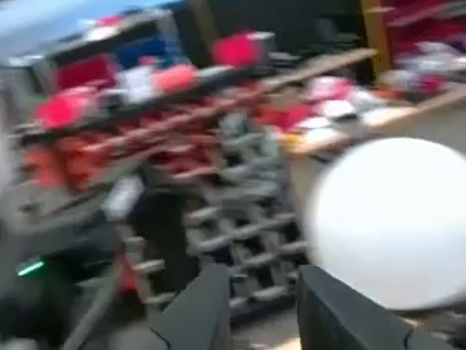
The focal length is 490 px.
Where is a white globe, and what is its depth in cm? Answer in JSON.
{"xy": [404, 219], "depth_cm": 48.1}
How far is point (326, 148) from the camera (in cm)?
236.8
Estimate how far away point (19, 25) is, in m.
4.72
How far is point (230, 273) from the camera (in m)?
2.39
